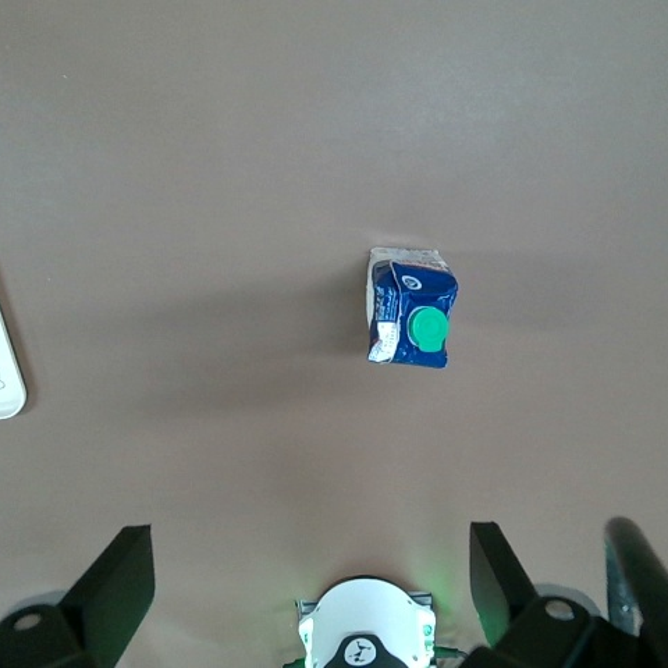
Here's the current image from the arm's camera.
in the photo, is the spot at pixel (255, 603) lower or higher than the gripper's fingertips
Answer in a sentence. In the photo, the spot at pixel (255, 603) appears lower than the gripper's fingertips.
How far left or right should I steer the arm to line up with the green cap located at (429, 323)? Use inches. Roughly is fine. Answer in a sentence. Relative to the jaws, the side-to-side position of the green cap located at (429, 323) is 3 in right.
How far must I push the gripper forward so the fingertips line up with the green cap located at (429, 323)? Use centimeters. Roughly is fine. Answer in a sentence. Along the tool axis, the green cap located at (429, 323) sits beyond the tool tip by 26 cm.
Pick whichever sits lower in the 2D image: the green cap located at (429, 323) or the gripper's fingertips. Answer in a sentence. The gripper's fingertips are lower in the 2D image.
